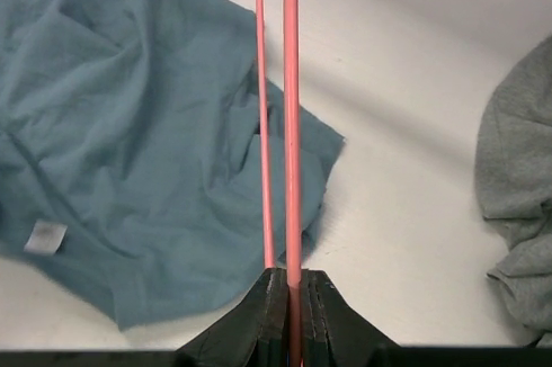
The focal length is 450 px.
In camera coordinates, the white tag seen at (x=46, y=235) has a depth of 0.400 metres.
The physical width of the white tag seen at (x=46, y=235) comes out to 0.028 metres.
